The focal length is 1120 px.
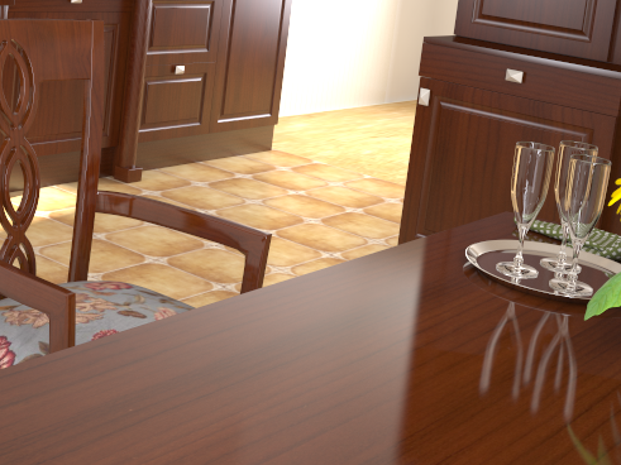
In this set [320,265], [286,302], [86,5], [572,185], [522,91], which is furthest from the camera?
[86,5]

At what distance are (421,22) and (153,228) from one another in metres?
3.86

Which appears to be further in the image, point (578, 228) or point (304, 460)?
point (578, 228)

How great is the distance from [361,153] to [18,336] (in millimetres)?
4226

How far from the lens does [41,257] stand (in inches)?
135

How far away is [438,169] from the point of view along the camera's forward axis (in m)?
3.47

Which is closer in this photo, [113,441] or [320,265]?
[113,441]

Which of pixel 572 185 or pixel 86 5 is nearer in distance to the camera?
pixel 572 185

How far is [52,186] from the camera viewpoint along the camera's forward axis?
422cm

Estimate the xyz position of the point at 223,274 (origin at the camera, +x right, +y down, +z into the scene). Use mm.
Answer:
(-271, 129, 3512)

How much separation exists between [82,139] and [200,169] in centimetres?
313

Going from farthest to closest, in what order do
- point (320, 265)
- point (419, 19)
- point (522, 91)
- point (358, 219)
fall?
point (419, 19), point (358, 219), point (320, 265), point (522, 91)

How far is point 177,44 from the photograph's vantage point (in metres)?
4.55

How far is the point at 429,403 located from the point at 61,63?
2.92 ft

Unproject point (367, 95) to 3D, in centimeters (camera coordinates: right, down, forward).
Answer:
(36, -85, 695)

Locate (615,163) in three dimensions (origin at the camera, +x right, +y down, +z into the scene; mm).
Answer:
(851, -198, 3217)

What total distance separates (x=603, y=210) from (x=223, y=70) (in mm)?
2082

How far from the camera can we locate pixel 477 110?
11.1 feet

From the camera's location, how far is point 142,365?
0.93 m

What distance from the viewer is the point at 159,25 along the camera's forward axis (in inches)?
175

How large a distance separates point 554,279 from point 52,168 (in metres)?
3.17

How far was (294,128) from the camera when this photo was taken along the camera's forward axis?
5966mm

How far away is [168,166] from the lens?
187 inches
